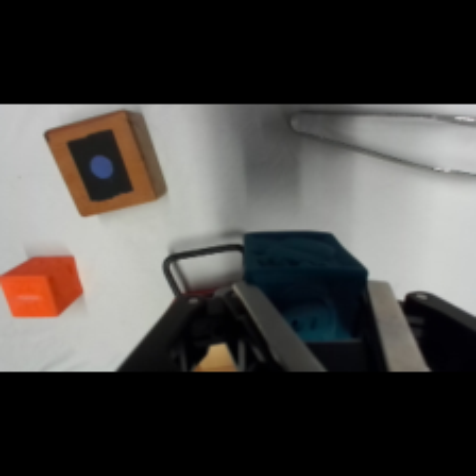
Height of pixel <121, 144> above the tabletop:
3.6 cm.
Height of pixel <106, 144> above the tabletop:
3.7 cm.
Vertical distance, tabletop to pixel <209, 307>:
20.2 cm.
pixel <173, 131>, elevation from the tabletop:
0.0 cm.
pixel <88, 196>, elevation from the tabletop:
3.6 cm.
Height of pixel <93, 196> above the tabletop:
3.6 cm.
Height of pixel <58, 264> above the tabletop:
2.1 cm.
